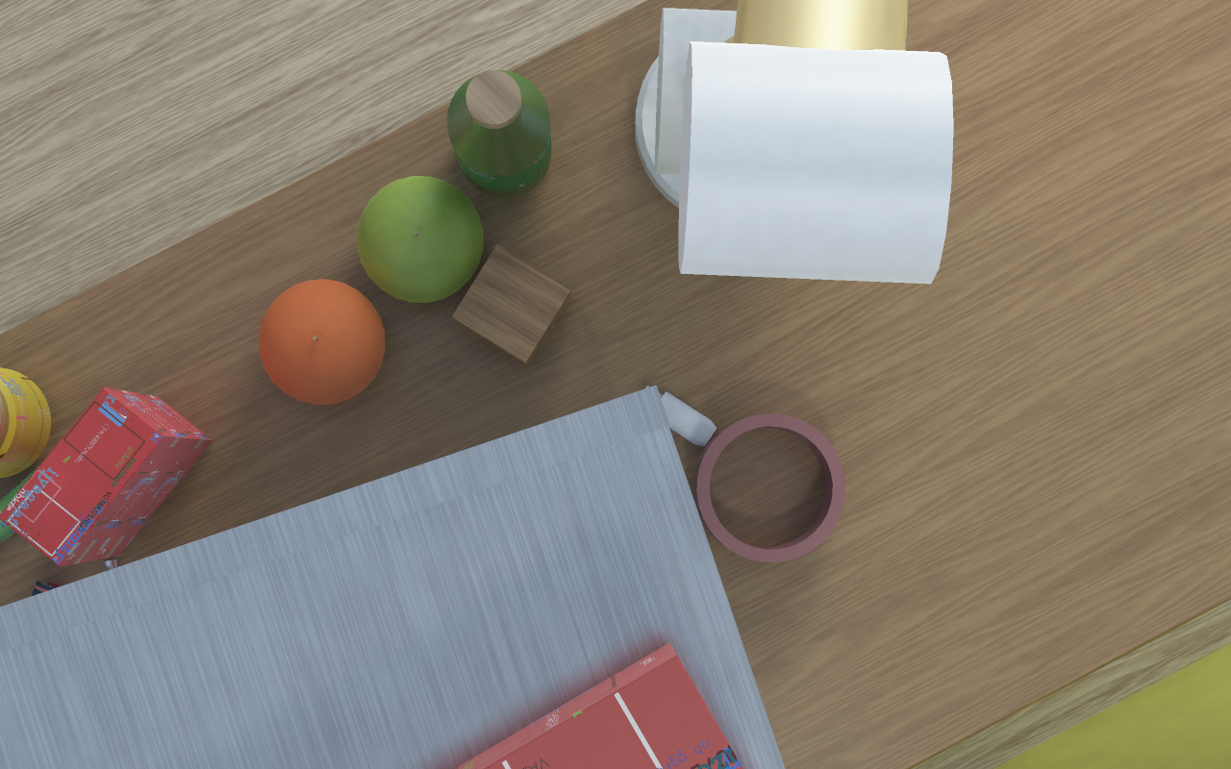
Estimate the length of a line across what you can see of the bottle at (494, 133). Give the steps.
Actual span ≈ 5.8 cm
Edges: (450, 136), (550, 131)
Apparent span = √((550 - 450)² + (136 - 131)²) = 100 px
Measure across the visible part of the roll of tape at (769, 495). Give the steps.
Actual span ≈ 9.1 cm
Edges: (769, 413), (769, 561)
Apparent span = 561 - 413 = 148 px
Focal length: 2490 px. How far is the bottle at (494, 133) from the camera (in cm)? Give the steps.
Depth = focal length · actual span / apparent span = 2490 · 5.8 / 100 = 144.4 cm
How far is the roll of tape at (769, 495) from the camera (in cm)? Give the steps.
Depth = focal length · actual span / apparent span = 2490 · 9.1 / 148 = 153.1 cm
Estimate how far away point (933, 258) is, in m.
1.01
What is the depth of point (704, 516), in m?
1.53
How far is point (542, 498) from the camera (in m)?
0.99
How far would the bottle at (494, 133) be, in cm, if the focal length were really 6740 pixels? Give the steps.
Depth = focal length · actual span / apparent span = 6740 · 5.8 / 100 = 390.9 cm
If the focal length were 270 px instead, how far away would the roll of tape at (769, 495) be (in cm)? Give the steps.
Depth = focal length · actual span / apparent span = 270 · 9.1 / 148 = 16.6 cm
